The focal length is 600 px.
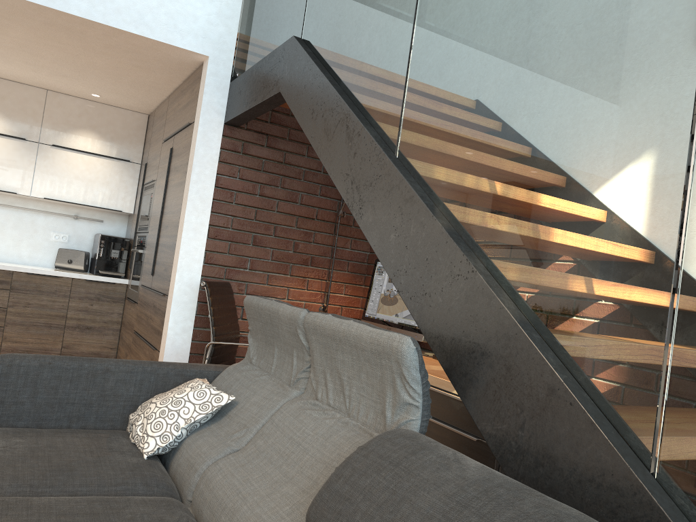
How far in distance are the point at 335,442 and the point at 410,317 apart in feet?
6.30

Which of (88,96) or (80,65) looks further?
(88,96)

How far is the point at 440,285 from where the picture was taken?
5.47 ft

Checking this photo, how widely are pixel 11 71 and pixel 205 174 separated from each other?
228cm

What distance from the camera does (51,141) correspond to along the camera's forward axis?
529cm

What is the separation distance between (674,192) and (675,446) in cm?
47

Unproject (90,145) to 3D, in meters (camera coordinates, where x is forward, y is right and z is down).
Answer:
(5.44, -2.33, -1.04)

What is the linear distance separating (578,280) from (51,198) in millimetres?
5096

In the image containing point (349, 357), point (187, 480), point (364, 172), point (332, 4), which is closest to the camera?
point (349, 357)

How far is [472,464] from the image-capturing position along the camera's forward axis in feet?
4.05

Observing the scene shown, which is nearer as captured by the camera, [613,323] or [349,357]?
[613,323]

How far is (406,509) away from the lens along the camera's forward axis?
1160mm

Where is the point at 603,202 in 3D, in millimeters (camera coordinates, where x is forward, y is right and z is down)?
(1287, 545, -124)

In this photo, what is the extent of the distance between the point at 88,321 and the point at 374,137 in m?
4.01

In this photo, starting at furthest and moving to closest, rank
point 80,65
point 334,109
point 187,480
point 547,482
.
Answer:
point 80,65 > point 334,109 > point 187,480 > point 547,482

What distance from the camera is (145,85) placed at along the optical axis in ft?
15.5

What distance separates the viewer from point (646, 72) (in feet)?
4.06

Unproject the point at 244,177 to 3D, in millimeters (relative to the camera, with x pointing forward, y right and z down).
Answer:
(3978, -684, -550)

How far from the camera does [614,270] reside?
124 centimetres

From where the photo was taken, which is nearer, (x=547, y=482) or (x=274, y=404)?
(x=547, y=482)

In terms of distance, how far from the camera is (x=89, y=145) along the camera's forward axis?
5.43 m

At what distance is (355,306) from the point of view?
14.5ft

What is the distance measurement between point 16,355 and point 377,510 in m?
1.68
